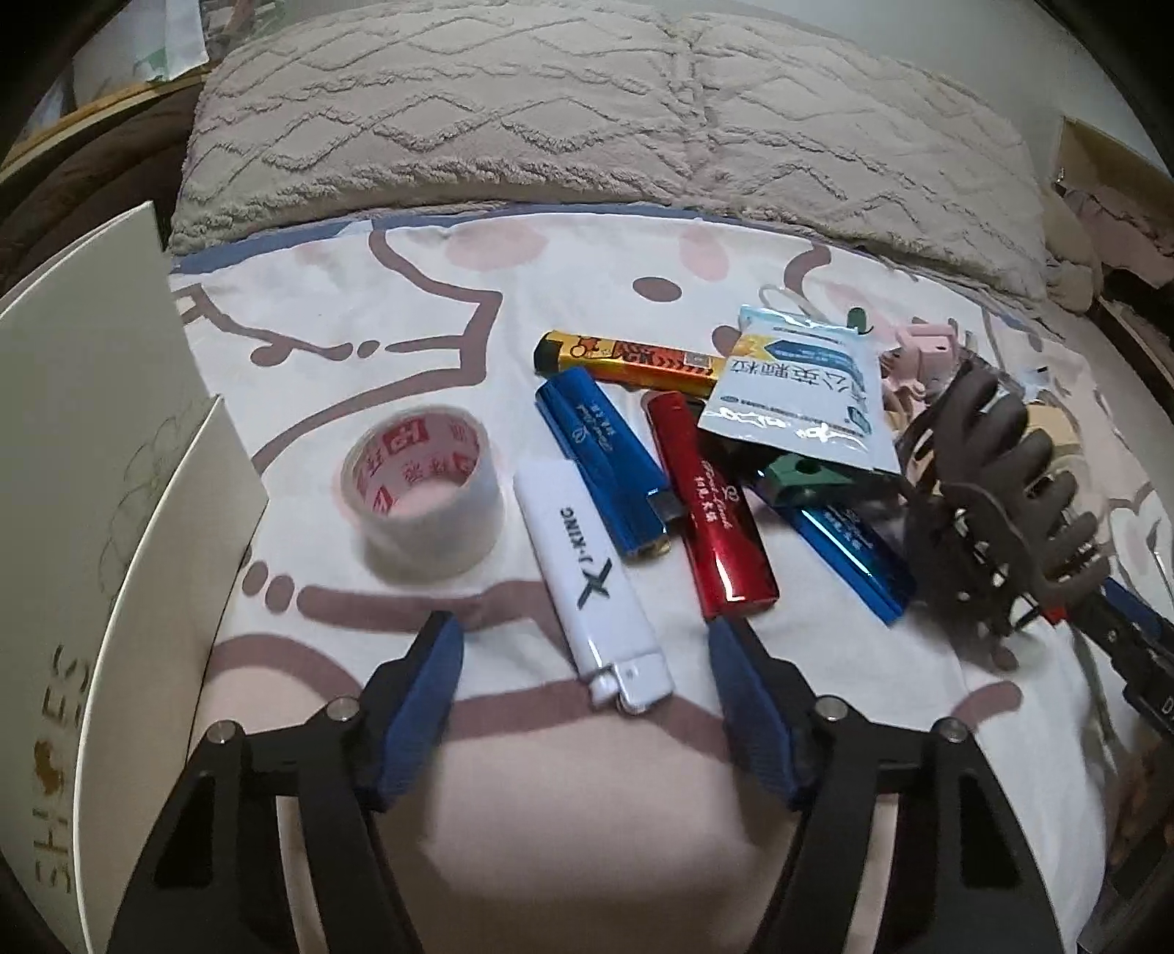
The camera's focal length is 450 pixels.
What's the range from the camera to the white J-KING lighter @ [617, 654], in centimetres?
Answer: 10.2 centimetres.
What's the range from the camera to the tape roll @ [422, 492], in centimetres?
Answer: 14.2 centimetres.
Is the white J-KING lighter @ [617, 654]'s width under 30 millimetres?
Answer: Yes.
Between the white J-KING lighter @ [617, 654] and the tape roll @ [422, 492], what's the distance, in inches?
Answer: 3.2 inches.
